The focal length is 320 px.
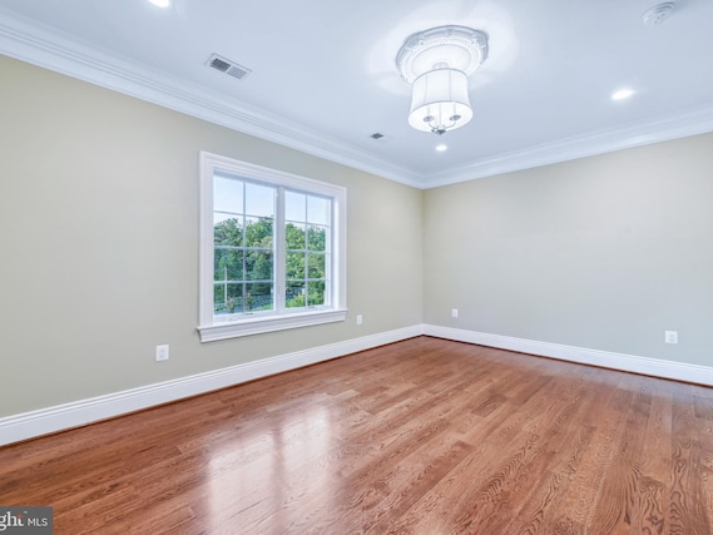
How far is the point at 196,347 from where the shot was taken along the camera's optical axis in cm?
276

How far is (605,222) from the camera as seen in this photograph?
3.38 metres

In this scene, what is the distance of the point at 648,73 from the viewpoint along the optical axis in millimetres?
2323

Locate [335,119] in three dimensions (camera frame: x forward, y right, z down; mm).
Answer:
(3223, -206, -1497)

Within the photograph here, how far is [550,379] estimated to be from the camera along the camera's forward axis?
307 centimetres

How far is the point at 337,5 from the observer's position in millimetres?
1805

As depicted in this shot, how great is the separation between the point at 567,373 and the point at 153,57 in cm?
455

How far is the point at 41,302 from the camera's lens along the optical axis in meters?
2.12

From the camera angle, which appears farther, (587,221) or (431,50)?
(587,221)

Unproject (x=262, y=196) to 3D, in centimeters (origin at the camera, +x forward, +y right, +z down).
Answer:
(334, -97, -74)

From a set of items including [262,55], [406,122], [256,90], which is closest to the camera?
[262,55]

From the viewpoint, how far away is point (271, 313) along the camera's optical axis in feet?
11.1

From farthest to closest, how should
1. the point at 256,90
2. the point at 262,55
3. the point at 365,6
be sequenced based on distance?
1. the point at 256,90
2. the point at 262,55
3. the point at 365,6

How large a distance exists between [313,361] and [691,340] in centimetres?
375

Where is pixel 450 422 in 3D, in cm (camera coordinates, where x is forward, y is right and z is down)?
(223, 67, 111)

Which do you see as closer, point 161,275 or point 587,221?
point 161,275

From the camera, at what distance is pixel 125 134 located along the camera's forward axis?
244 centimetres

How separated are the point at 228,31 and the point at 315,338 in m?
2.83

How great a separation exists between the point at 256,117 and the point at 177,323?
1997 millimetres

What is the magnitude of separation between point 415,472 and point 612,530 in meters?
0.85

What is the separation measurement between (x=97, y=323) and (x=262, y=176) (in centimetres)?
183

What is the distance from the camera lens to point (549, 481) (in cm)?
160
